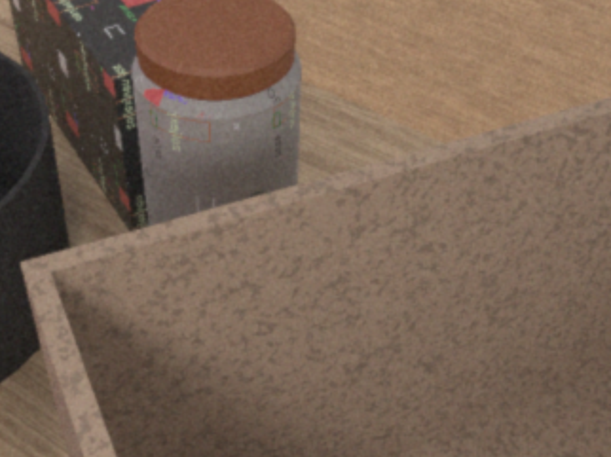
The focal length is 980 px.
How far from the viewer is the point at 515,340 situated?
0.398m

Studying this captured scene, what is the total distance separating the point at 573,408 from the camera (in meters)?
0.440

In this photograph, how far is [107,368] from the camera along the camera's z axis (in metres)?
0.302

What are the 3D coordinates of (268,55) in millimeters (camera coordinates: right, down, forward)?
(-14, -66, 374)

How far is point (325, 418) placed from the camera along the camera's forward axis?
1.232 ft

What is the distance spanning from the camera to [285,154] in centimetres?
41.0

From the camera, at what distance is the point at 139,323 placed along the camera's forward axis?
29.4 cm

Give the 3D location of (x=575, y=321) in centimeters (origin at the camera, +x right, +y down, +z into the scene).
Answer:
(11.3, 3.9, 40.9)

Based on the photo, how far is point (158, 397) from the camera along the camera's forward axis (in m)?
0.322

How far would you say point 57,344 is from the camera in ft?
0.812

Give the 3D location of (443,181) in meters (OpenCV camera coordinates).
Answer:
(0.044, -0.015, 0.310)

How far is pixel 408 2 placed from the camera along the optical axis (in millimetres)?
2359
